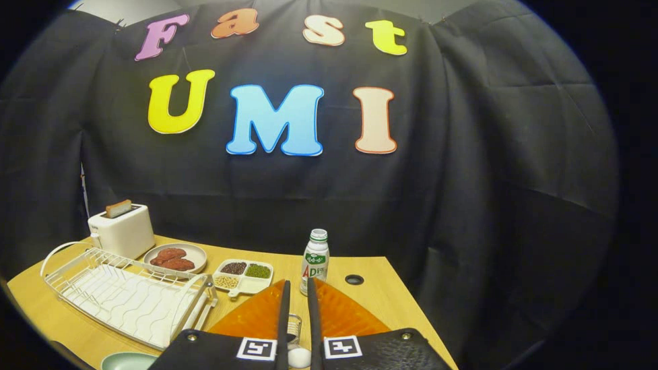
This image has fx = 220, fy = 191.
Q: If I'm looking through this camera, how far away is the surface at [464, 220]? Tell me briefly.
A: Approximately 70.3 cm.
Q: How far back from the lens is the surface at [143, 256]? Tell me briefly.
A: The depth is 47.7 cm.
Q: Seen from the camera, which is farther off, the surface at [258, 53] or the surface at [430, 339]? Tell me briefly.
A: The surface at [258, 53] is further away.
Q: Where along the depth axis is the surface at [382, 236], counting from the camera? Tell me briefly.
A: That's 85.7 cm.
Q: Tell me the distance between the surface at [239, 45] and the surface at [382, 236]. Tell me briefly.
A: 107.0 cm or so.
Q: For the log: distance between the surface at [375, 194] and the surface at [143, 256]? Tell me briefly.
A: My estimate is 85.9 cm.
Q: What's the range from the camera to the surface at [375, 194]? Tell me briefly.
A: Maybe 82.7 cm.
